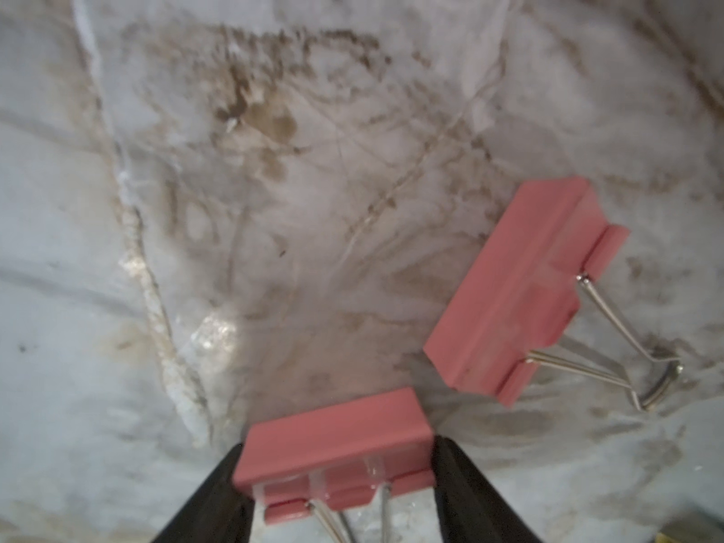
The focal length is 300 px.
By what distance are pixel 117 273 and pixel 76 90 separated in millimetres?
40

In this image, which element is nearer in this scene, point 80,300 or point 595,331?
point 80,300

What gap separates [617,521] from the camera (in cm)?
11.4

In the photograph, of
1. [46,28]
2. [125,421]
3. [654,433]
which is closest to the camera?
[46,28]

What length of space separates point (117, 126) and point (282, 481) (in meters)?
0.09

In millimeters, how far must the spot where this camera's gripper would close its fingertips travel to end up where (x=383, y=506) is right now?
23

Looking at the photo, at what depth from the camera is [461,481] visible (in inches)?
2.88

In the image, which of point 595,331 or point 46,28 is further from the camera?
point 595,331

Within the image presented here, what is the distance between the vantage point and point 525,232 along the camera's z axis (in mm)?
75

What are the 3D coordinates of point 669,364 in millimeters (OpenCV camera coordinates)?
(97, 28, 101)

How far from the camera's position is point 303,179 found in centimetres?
7.6

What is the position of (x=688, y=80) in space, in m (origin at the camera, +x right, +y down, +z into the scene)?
(0.081, -0.044, 0.083)

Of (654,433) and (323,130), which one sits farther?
(654,433)

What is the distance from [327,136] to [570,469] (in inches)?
5.00

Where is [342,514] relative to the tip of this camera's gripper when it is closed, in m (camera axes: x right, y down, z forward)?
(-0.001, 0.022, 0.006)

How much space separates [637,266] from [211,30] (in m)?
0.12

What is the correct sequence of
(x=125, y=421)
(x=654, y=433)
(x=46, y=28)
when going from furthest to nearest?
(x=654, y=433), (x=125, y=421), (x=46, y=28)

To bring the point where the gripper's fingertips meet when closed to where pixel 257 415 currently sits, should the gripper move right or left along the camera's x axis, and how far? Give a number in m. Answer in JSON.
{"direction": "left", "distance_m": 0.026}

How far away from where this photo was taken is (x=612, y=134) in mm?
83

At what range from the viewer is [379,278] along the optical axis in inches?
3.30

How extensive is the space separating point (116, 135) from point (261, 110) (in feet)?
0.11

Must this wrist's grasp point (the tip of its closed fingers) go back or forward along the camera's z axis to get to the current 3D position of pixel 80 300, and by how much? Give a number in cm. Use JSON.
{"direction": "back", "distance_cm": 1.8}

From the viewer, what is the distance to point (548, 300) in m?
0.08

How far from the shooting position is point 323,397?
0.293ft

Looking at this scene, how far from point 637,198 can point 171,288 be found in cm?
12.7

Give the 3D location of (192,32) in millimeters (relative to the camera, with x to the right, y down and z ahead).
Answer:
(-38, -49, 67)

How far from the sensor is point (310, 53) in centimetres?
7.1
